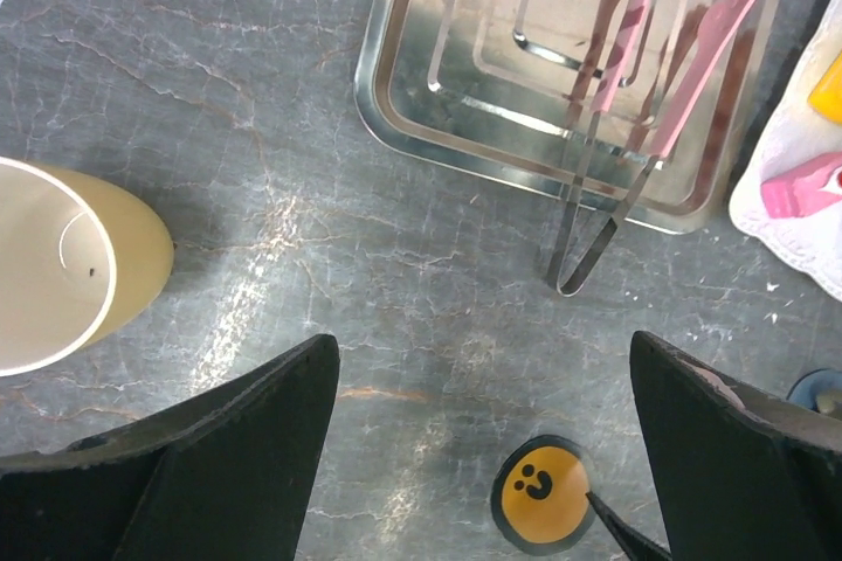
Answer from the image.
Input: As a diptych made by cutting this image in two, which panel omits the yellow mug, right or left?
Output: Right
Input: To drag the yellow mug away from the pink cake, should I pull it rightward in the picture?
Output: No
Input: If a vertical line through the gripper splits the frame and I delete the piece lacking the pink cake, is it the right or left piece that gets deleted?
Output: Left
